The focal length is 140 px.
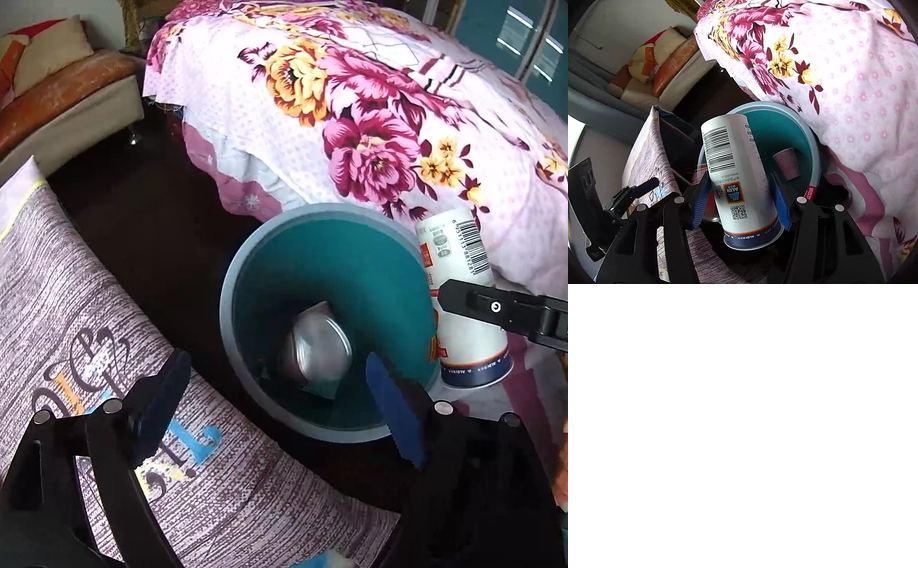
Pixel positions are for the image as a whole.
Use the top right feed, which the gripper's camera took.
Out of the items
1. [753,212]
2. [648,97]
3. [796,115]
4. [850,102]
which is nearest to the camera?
[850,102]

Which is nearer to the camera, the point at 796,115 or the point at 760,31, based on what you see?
the point at 760,31

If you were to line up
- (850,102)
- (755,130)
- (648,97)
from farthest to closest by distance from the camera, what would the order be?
(648,97) → (755,130) → (850,102)

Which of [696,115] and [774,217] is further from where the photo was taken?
[696,115]

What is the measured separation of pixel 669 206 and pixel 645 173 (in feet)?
1.096

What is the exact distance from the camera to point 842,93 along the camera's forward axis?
7.5cm

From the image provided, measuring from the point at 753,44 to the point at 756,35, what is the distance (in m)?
0.016

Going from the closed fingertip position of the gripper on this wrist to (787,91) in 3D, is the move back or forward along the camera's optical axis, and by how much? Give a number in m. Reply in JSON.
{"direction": "forward", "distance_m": 0.035}

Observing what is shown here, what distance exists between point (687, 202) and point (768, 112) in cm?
20.9

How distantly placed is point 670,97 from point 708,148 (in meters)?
1.143

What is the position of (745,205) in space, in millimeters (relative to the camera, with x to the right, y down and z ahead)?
(3, 49, 93)

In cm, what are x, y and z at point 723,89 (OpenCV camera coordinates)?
(-14.9, -42.9, 106.4)

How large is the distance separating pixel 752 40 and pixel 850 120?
6.58 inches

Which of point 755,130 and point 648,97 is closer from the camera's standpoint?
point 755,130

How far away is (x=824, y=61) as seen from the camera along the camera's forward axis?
82 mm

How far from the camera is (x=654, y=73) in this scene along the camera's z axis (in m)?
1.082

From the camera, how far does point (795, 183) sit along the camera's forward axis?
349 mm

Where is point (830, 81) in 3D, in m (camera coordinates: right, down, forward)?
(0.074, -0.049, 0.085)

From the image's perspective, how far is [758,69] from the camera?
0.687 feet

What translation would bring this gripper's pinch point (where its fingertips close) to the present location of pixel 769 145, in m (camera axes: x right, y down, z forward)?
(0.076, -0.026, 0.234)

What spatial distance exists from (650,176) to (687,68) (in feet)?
3.067

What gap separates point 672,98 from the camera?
1026 millimetres

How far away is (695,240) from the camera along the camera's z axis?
0.166 metres

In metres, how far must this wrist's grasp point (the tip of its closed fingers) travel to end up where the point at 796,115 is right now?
0.131

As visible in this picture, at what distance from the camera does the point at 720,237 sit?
0.184 m

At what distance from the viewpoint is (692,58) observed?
2.856ft

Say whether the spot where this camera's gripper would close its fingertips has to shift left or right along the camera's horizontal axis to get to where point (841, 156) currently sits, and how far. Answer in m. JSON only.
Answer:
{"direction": "right", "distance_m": 0.077}
